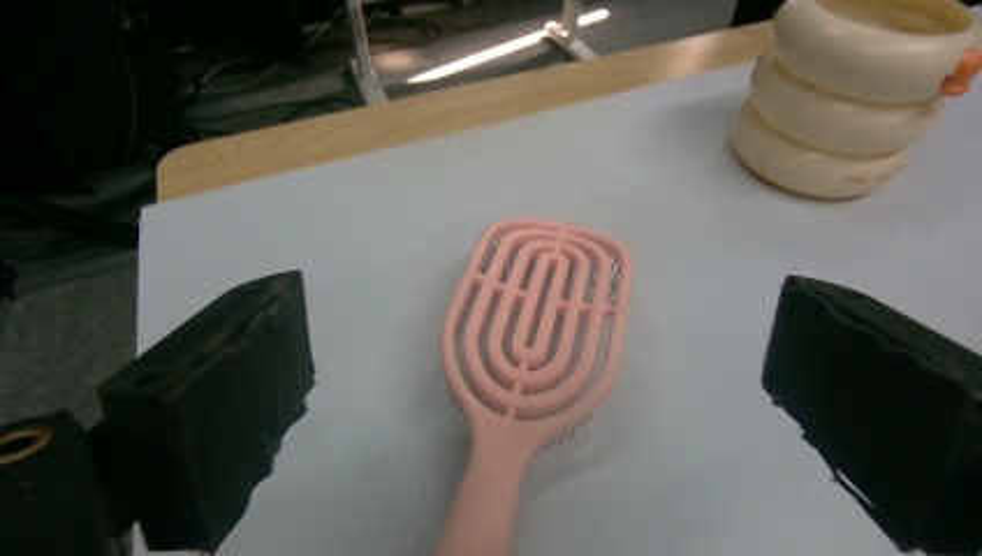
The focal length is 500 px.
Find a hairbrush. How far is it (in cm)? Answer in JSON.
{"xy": [533, 323], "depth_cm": 21.7}
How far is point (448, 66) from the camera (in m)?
1.721
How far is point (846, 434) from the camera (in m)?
0.075
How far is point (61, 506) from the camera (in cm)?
5.1
